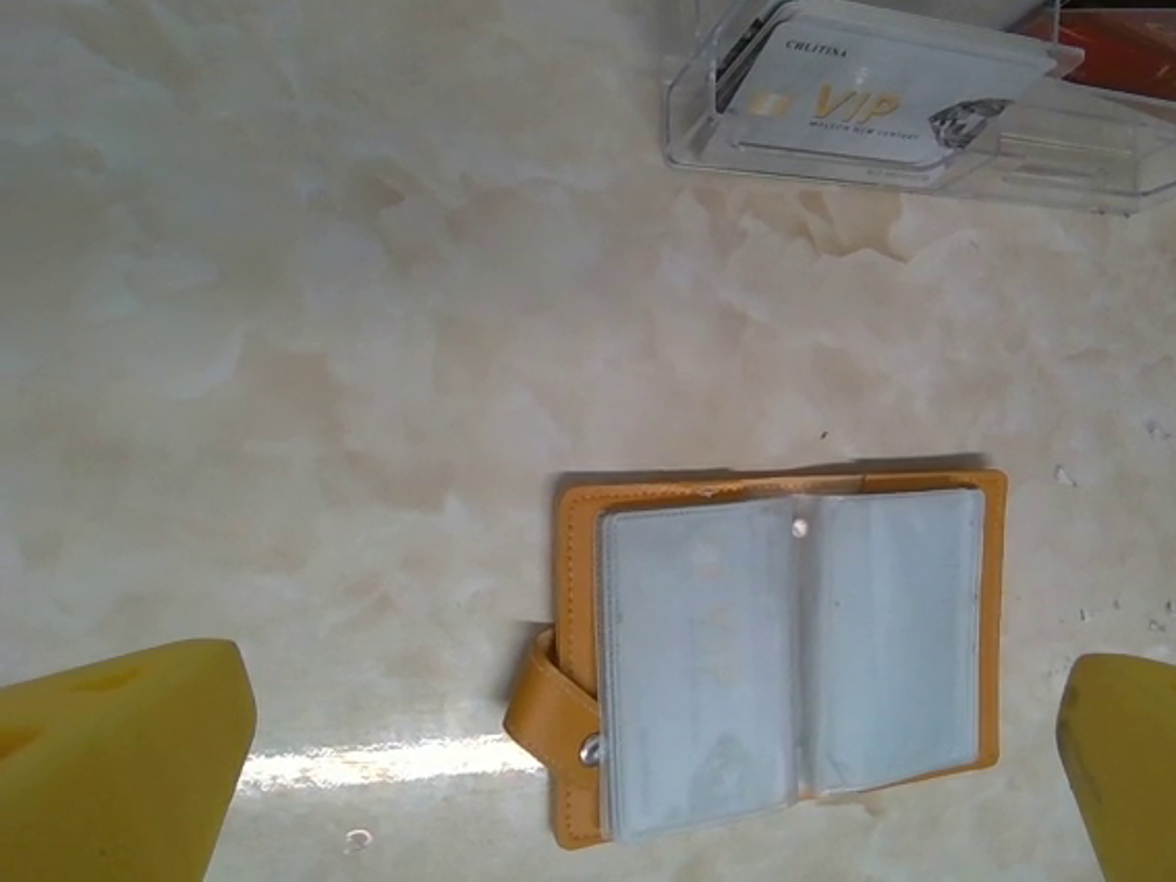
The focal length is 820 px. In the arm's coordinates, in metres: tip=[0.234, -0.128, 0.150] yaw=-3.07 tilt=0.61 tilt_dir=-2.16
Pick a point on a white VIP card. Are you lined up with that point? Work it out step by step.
White VIP card: pixel (872, 94)
Going straight down, the gripper lands at: (453, 524)
Offset right in the picture ≈ 0.107 m
Offset up in the picture ≈ 0.120 m
Picture right, in the arm's axes = (cos(yaw), sin(yaw)) = (cos(-3.07), sin(-3.07)) = (-0.997, -0.072)
Picture up, in the arm's axes = (-sin(yaw), cos(yaw)) = (0.072, -0.997)
Move = offset right × picture right + offset up × picture up = 0.107 × (-0.997, -0.072) + 0.120 × (0.072, -0.997) = (-0.098, -0.127) m
Goal = tip + move = (0.234, -0.128) + (-0.098, -0.127) = (0.136, -0.255) m
Length of the move = √((-0.098)² + (-0.127)²) = 0.160 m
Lined up (within 0.02 m)? 0.160 ≥ 0.02, so no
